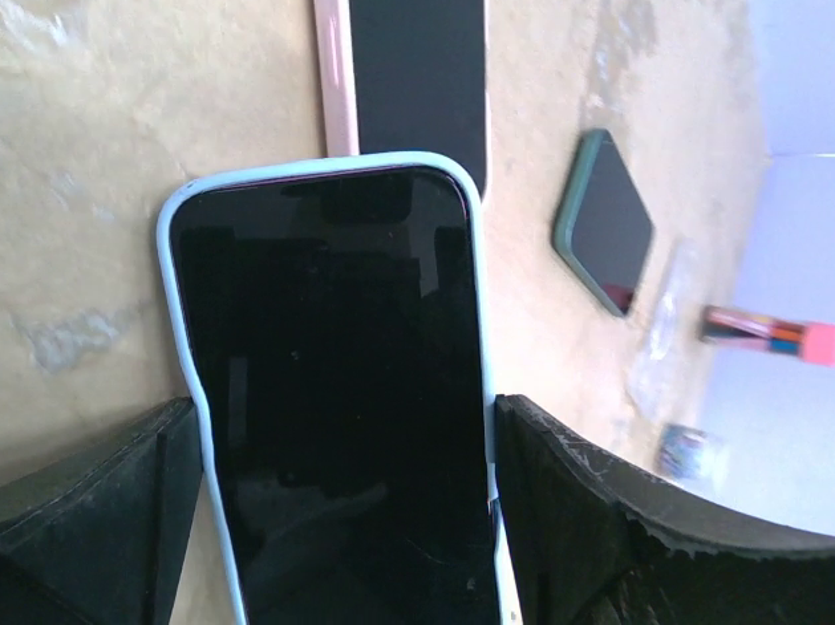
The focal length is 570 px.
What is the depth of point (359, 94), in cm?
15.8
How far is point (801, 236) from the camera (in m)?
0.753
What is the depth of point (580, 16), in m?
0.278
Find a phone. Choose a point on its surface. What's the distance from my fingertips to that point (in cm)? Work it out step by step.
Where the fingertips would meet: at (352, 408), depth ≈ 14.8 cm
Phone: at (321, 250), depth ≈ 13.5 cm
Forward = object depth − fingertip depth = 13.5 − 14.8 = -1.3 cm
Right of the fingertips ≈ -0.7 cm
Down from the fingertips ≈ -4.0 cm
Distance = √(forward² + right² + down²) = √((-1.3)² + (-0.7)² + (-4.0)²) = 4.3 cm
